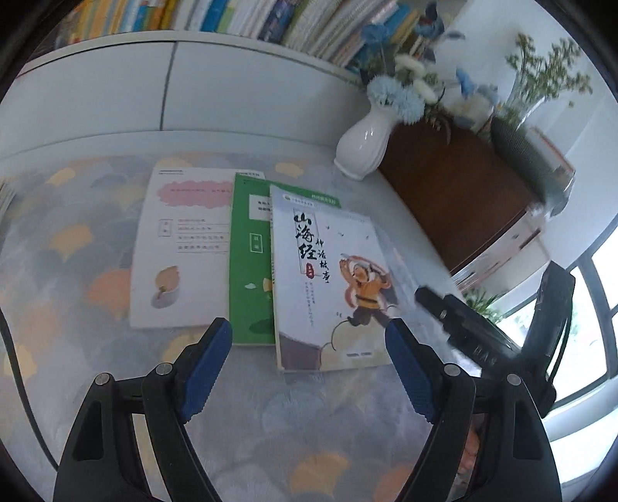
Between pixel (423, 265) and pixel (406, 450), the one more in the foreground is pixel (406, 450).
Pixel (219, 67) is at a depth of 28 cm.
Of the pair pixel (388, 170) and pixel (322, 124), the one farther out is pixel (388, 170).
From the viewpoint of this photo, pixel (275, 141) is 43 cm away.
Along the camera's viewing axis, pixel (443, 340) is 29 cm out.
